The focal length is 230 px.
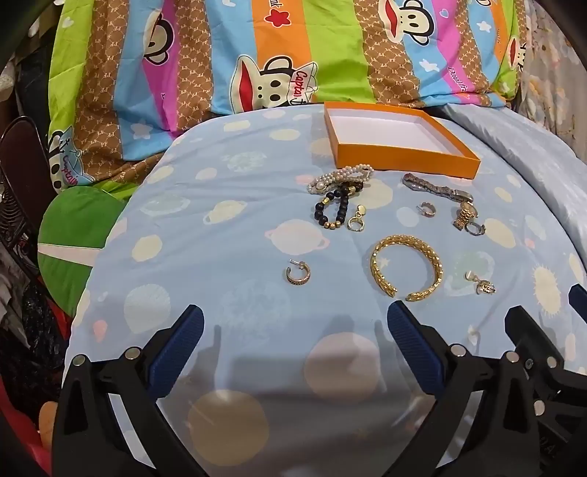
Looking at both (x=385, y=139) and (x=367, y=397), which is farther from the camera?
(x=385, y=139)

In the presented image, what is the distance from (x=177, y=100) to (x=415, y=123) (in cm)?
56.8

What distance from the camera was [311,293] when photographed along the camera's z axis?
15.4 centimetres

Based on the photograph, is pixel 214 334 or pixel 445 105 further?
pixel 445 105

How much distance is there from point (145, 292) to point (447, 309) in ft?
0.789

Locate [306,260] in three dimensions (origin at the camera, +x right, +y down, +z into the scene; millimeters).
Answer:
(10, 17, 173)

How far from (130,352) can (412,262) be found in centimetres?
18.9

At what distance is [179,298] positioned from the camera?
0.507ft

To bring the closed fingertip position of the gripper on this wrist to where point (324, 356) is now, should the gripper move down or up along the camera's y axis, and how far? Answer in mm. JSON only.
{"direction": "down", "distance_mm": 37}

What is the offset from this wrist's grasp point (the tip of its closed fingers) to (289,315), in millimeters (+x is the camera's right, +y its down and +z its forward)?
(-3, 16, 14)

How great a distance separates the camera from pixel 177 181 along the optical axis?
26.4 cm

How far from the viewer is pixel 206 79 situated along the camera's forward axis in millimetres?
440

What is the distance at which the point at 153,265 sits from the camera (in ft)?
0.580

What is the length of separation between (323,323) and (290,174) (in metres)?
0.173

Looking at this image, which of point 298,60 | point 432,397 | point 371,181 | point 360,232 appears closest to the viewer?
point 432,397

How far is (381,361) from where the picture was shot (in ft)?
0.384

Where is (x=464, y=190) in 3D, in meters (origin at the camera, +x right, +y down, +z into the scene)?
(0.216, -0.060, 0.220)

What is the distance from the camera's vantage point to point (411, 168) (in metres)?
0.241

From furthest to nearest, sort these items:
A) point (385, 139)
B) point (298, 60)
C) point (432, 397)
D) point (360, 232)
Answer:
1. point (298, 60)
2. point (385, 139)
3. point (360, 232)
4. point (432, 397)

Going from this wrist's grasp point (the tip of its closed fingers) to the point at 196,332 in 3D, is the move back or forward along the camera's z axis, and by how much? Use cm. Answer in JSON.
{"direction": "back", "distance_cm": 3.3}

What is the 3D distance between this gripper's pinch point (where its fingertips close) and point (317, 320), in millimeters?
27

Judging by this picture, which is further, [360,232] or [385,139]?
[385,139]

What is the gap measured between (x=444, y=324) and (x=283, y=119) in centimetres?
39.7

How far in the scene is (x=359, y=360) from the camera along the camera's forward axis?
12.0 centimetres

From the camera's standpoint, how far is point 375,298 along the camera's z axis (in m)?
0.147

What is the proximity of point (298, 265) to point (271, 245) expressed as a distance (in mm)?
30

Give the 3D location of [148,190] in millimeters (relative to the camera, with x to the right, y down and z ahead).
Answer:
(-202, -67, 262)
